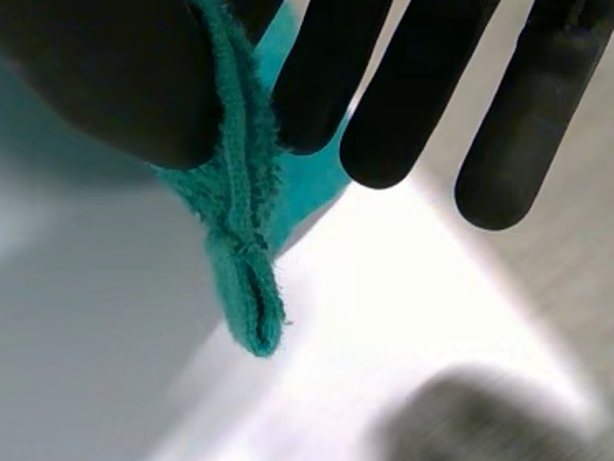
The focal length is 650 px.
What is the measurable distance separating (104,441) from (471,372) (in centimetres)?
29.7

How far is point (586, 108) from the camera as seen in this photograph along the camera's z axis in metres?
0.542

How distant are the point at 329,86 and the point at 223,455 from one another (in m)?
0.168

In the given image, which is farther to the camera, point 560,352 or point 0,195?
point 560,352

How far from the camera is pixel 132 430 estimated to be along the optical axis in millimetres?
226

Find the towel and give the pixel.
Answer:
(238, 245)

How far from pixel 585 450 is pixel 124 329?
185 mm

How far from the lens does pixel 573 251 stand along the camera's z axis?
584 millimetres

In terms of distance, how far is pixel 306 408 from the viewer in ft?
0.984

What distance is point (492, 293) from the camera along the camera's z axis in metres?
0.595

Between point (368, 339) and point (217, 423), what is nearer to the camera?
point (217, 423)

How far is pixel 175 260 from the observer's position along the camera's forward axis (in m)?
0.290

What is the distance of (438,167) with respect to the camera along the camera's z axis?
1.989ft

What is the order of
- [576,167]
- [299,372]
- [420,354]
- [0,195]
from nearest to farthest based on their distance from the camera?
[0,195] < [299,372] < [420,354] < [576,167]

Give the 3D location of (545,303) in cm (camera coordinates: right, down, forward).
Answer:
(22.1, 6.7, 60.8)

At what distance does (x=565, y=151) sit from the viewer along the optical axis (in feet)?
1.836

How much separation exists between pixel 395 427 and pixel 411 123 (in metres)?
0.248

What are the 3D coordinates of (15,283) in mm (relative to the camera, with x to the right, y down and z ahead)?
(-101, 18, 224)
